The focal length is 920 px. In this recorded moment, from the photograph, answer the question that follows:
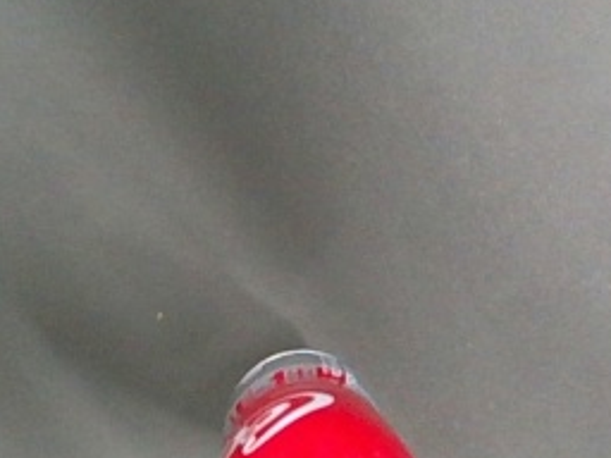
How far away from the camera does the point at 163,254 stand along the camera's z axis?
0.358 metres

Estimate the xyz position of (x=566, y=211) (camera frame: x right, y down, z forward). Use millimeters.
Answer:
(110, -8, 379)

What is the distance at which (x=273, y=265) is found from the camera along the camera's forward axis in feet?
1.193

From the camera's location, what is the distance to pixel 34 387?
352mm

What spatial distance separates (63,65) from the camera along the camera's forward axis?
0.354 m

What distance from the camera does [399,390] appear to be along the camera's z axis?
0.370 metres

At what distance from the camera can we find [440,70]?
37.3 centimetres

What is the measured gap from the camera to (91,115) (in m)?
0.355

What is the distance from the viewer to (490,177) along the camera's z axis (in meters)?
0.375

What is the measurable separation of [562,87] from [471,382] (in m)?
0.129

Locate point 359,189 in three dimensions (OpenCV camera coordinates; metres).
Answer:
(0.022, -0.015, 0.368)

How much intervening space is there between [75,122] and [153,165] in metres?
0.032

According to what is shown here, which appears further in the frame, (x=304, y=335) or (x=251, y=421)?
(x=304, y=335)

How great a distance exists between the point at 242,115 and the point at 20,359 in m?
0.124

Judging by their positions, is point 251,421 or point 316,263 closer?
point 251,421

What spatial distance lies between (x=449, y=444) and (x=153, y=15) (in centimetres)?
20.6

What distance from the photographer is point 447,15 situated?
14.70 inches

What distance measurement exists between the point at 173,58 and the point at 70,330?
4.33 inches

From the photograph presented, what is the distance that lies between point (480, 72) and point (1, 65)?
0.605 feet

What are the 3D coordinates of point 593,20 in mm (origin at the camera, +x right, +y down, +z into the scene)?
(121, -88, 381)
